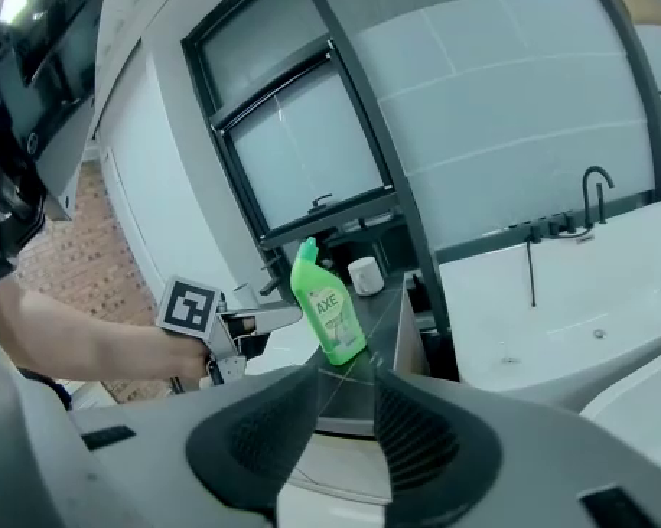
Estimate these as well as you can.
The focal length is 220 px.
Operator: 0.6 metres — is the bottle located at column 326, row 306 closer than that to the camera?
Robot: yes
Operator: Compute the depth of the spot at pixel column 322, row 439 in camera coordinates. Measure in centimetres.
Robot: about 35.2 centimetres
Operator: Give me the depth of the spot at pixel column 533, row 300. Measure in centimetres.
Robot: about 77.2 centimetres
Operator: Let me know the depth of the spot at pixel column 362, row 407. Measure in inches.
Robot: about 11.2 inches
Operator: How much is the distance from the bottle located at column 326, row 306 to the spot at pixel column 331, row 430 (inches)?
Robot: about 8.4 inches
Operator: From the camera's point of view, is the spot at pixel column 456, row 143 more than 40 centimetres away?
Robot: yes
